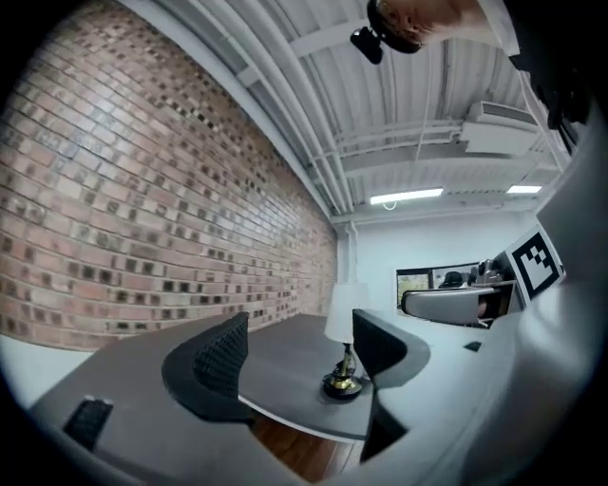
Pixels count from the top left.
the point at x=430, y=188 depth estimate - 67.2 inches
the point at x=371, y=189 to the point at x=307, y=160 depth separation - 22.0 inches
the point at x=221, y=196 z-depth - 29.6 inches
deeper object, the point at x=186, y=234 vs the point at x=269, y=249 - the point at x=269, y=249
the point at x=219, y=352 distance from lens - 2.6 inches
